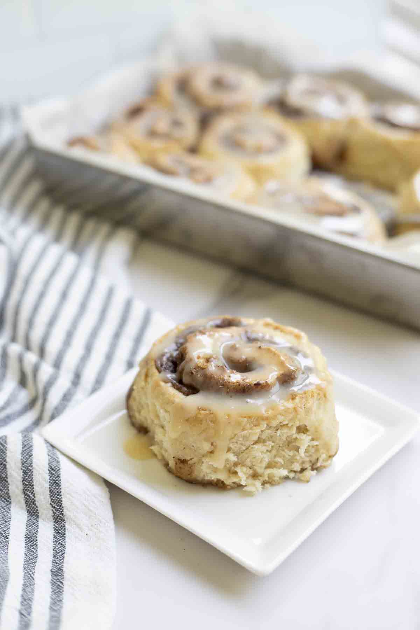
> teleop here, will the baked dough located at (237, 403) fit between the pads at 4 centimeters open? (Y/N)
N
